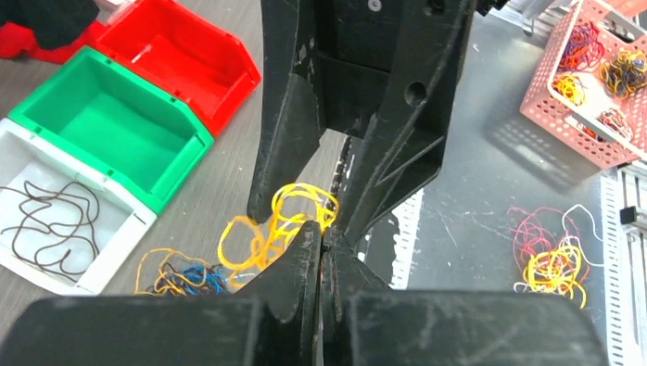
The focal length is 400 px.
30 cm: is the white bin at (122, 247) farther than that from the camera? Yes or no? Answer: yes
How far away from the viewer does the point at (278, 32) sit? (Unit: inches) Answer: around 6.9 in
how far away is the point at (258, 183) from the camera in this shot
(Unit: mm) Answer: around 184 mm
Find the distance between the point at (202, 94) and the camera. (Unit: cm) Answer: around 57.0 cm
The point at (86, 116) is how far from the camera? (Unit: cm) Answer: around 51.8 cm
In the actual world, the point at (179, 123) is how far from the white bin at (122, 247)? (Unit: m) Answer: around 0.165 m
